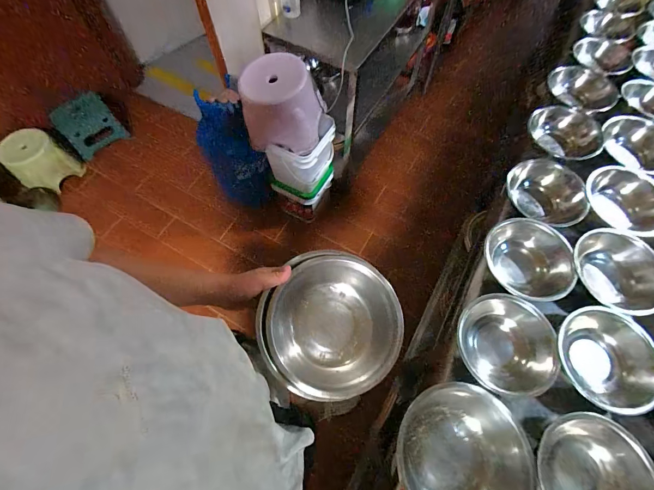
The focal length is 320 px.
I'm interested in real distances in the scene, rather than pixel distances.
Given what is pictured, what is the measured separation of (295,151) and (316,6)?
589 millimetres

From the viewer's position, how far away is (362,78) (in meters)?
1.436

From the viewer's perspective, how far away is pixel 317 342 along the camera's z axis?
2.014 feet

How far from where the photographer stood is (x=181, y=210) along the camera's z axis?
161.5 cm

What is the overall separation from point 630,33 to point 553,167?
85.8 centimetres

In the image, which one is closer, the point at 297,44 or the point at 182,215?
the point at 297,44

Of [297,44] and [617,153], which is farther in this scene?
[297,44]

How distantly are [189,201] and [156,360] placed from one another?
4.909ft

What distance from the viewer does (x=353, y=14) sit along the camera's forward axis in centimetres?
131.0

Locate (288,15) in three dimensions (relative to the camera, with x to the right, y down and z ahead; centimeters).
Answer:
(-15.6, -92.1, 128.2)

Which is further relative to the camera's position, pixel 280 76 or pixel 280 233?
pixel 280 233

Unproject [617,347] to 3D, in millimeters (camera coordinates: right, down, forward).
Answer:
(590, 208, 649)

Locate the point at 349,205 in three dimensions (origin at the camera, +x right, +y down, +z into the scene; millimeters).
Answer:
(118, -211, 1709)

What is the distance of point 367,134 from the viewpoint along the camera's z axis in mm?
1558

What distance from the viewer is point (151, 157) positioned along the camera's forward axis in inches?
56.90

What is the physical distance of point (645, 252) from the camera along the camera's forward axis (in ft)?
2.296

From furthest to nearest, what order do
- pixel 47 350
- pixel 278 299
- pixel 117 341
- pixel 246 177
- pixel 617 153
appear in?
1. pixel 246 177
2. pixel 617 153
3. pixel 278 299
4. pixel 117 341
5. pixel 47 350

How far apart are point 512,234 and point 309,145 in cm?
77.6

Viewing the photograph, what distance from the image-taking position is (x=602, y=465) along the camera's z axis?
580 mm

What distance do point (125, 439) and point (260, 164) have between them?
1.378 m

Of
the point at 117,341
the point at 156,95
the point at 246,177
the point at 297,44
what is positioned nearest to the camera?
the point at 117,341

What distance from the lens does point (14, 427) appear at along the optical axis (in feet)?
0.515

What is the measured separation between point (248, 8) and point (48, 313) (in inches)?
58.31
